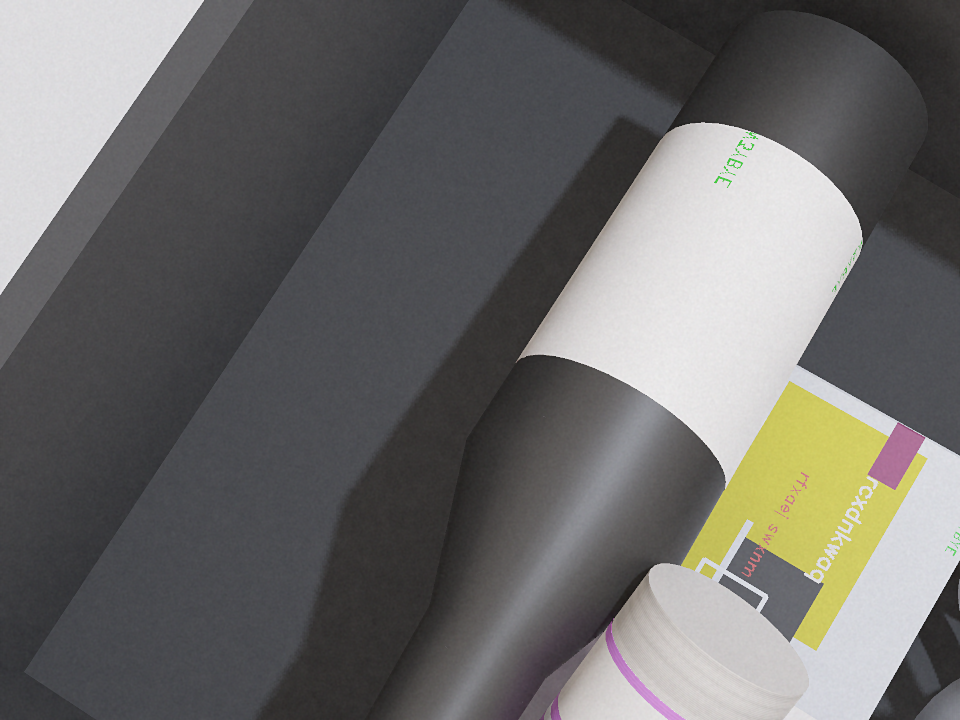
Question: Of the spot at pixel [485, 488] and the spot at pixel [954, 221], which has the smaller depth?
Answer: The spot at pixel [485, 488] sits closer.

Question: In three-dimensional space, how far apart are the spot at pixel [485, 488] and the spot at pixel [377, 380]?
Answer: Somewhere around 13.5 centimetres.

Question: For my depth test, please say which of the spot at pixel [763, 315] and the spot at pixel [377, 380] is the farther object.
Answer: The spot at pixel [377, 380] lies farther out.

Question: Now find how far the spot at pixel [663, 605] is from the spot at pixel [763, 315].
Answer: My estimate is 7.7 centimetres.

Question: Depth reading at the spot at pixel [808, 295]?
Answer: I'd say 37.1 centimetres.

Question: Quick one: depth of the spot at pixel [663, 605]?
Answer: Looks like 33.0 centimetres.

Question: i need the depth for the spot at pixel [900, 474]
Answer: It's roughly 40.3 centimetres from the lens.

